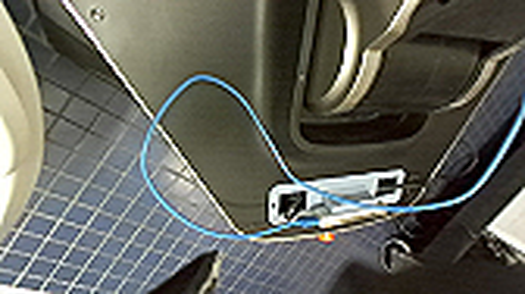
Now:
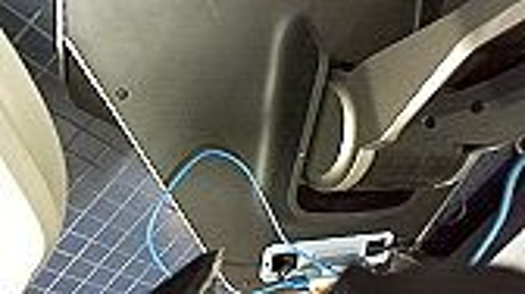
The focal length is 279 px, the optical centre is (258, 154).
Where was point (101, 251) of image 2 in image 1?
[110, 220]
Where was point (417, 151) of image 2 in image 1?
[428, 55]
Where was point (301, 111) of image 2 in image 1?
[297, 24]
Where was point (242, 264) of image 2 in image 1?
[247, 205]
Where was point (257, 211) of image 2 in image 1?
[260, 147]
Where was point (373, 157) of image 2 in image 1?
[379, 63]
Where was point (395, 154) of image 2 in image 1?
[403, 62]
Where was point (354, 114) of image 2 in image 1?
[355, 12]
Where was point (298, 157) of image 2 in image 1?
[298, 82]
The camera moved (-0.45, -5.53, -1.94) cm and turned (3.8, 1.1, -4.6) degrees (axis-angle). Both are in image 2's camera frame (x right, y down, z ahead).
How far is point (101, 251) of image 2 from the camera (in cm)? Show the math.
In image 1: (110, 220)
Lens distortion: small
Corrected for the turn = (110, 220) rotated by (-3.8, -1.1, 4.6) degrees = (95, 228)
Shift in y = 228 - 251 = -23 px
Pixels from centre = 228 - 154 = 74 px
Depth = (focal length * move down - pixels from centre * move ahead) / shift = (279 * (-5.53) - 74 * (-1.94)) / (-23) = (-1542.87 - (-143.56)) / (-23) = -1399.31 / (-23) = 60.8 cm
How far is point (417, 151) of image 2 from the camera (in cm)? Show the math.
In image 1: (428, 55)
Lens distortion: small
Corrected for the turn = (428, 55) rotated by (-3.8, -1.1, 4.6) degrees = (424, 90)
Shift in y = 90 - 151 = -61 px
Pixels from centre = 90 - 154 = -64 px
Depth = (focal length * move down - pixels from centre * move ahead) / shift = (279 * (-5.53) - (-64) * (-1.94)) / (-61) = (-1542.87 - 124.16) / (-61) = -1667.03 / (-61) = 27.3 cm
